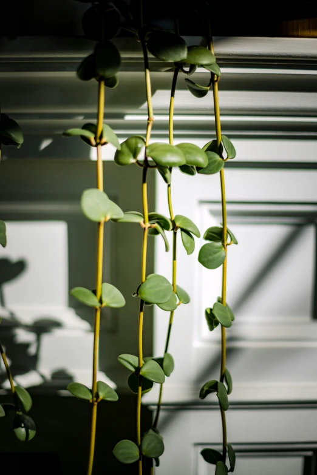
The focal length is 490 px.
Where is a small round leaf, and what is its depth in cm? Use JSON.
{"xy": [167, 47], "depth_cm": 35.3}
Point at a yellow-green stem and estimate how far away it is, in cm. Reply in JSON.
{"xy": [224, 247], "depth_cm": 40.1}
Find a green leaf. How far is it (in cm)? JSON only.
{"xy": [166, 154], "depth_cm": 35.0}
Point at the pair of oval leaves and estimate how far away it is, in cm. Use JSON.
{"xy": [92, 136], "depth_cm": 35.0}
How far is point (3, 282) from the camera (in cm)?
50.6
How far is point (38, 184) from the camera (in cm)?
49.7
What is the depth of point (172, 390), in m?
0.495
